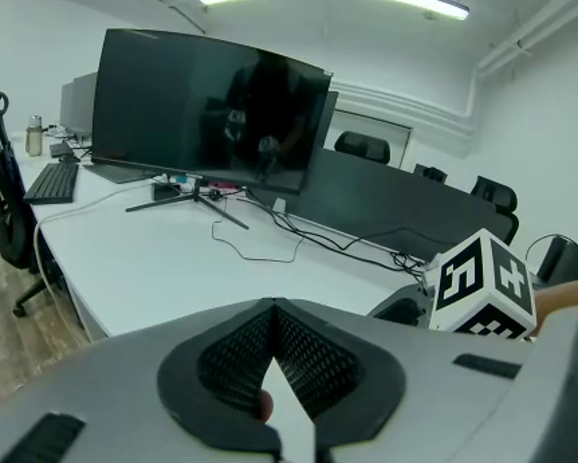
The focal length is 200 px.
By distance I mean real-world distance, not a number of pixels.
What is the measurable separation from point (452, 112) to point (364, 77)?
1.382 m

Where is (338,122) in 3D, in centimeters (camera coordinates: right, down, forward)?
(90.3, -187.2, 319.0)

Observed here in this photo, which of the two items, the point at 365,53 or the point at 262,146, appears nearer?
the point at 262,146

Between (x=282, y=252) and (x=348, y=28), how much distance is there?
12.043 ft

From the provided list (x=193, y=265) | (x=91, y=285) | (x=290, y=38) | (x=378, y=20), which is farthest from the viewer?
(x=290, y=38)

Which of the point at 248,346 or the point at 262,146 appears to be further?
the point at 262,146

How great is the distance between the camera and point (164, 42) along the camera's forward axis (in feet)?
0.982

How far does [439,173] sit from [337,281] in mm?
2755

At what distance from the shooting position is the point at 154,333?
0.232 feet

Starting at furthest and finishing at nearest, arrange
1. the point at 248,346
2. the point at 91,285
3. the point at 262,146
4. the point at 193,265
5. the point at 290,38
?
1. the point at 290,38
2. the point at 262,146
3. the point at 193,265
4. the point at 91,285
5. the point at 248,346

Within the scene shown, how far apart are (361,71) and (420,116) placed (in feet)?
3.683

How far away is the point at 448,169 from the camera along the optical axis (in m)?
2.782

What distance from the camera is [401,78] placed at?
7.442 ft

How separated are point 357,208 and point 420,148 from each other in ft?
10.477

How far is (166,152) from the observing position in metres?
0.441

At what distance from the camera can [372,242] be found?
645 mm

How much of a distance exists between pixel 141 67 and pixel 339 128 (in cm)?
346.7

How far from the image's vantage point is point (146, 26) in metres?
1.775

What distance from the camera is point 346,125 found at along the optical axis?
316.7 cm

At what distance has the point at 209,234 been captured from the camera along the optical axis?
466 mm

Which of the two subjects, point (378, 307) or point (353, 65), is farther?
point (353, 65)

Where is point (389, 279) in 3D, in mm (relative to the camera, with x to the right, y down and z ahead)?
(251, 125, 489)

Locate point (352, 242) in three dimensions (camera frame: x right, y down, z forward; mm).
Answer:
(186, 34, 595)
